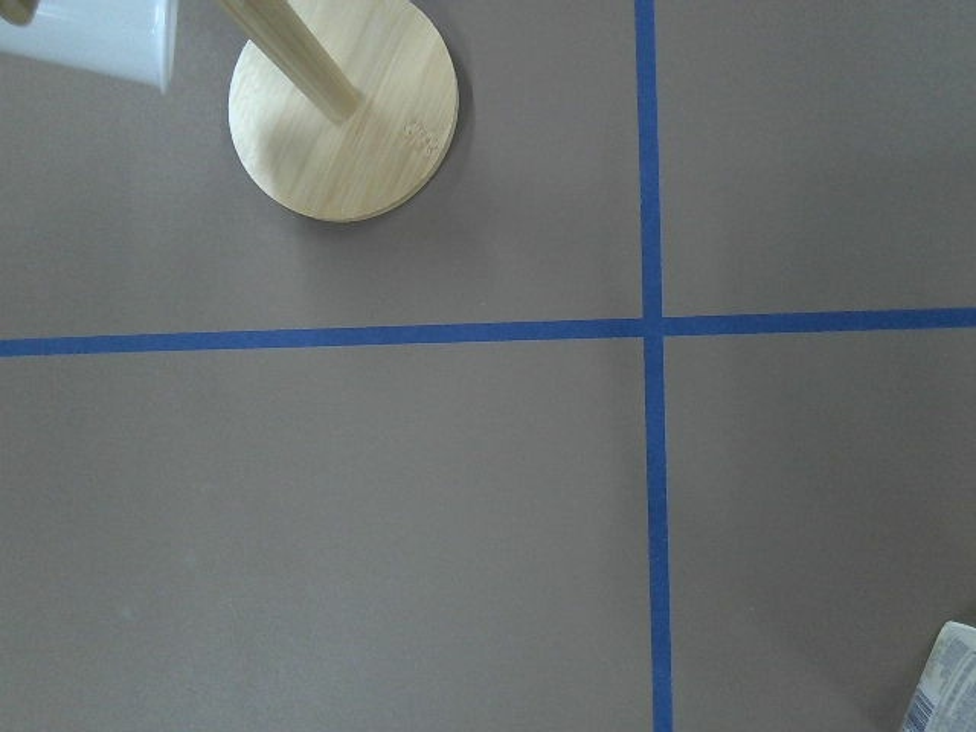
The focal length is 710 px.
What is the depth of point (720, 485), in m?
0.367
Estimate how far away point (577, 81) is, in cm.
37.6
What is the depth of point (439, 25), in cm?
38.6
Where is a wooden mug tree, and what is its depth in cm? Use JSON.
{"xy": [343, 84], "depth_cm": 35.5}
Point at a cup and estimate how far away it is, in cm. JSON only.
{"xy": [124, 38], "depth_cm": 26.4}
